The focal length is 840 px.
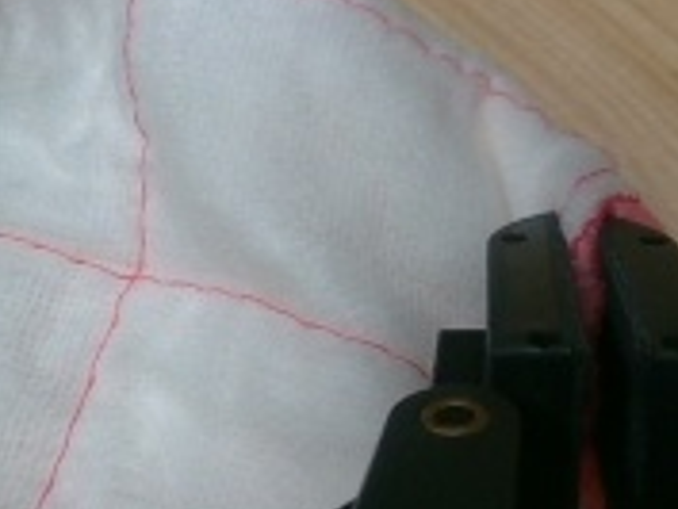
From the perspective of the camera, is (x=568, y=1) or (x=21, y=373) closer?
(x=21, y=373)

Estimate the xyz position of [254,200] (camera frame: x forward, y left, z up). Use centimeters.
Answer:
(9.7, 0.9, 0.6)

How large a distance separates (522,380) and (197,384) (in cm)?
4.1

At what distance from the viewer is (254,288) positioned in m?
0.099

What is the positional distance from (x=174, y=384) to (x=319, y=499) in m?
0.021

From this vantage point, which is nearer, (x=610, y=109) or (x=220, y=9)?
(x=220, y=9)

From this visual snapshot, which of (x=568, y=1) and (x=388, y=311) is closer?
(x=388, y=311)

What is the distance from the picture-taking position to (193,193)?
0.101 meters

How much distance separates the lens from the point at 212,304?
100mm

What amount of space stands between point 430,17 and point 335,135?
0.057 metres

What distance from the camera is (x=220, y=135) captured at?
0.099m

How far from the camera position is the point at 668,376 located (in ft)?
0.224

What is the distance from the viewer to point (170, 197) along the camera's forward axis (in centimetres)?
10.3

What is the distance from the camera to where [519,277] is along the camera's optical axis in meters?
0.082

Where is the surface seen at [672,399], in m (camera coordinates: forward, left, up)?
(0.069, -0.029, -0.013)

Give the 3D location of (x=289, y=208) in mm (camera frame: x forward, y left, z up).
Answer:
(96, 5, 5)

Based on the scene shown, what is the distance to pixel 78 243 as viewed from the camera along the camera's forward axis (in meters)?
0.107

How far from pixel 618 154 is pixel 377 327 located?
2.16 inches

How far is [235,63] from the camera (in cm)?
9.9

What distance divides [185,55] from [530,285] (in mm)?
49
